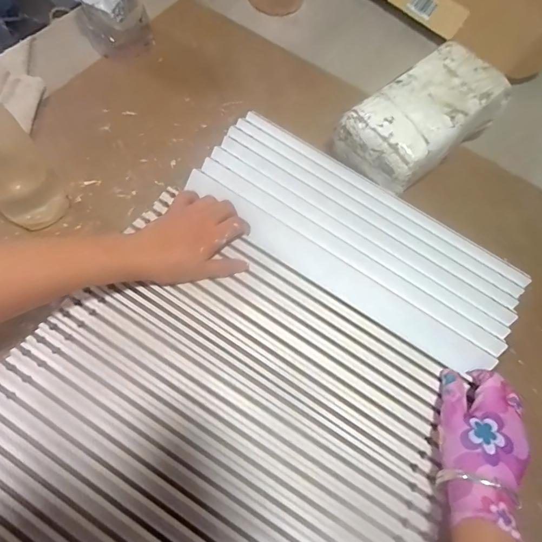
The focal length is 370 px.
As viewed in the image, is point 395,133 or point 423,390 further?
point 395,133

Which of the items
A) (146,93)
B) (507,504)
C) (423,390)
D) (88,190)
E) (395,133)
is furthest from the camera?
(146,93)

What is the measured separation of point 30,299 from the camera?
31.5cm

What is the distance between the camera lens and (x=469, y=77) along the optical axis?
500 mm

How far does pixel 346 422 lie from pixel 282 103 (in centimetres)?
48.0

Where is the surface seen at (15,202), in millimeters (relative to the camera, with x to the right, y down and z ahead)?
(-296, -80, 431)

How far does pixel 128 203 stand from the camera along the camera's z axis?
0.494 metres

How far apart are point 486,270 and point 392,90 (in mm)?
258

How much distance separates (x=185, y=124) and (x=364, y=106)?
26.1cm

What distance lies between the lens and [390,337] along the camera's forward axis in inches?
16.52

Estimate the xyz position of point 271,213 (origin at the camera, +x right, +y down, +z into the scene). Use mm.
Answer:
(1, -74, 475)

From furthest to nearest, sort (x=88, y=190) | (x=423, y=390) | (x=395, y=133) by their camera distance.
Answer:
1. (x=88, y=190)
2. (x=395, y=133)
3. (x=423, y=390)

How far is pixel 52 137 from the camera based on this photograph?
1.740ft

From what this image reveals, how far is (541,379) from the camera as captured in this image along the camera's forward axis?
0.455m

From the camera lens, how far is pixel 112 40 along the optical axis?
0.588m

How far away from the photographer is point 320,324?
16.42 inches

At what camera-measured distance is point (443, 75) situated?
0.497m

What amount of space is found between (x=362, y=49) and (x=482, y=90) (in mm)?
283

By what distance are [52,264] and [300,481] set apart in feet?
0.993

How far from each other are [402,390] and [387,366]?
0.029m

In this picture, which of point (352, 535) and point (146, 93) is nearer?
point (352, 535)

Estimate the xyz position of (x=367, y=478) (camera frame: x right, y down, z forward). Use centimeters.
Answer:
(9.3, 20.2, 36.2)

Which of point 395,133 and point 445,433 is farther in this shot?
point 395,133
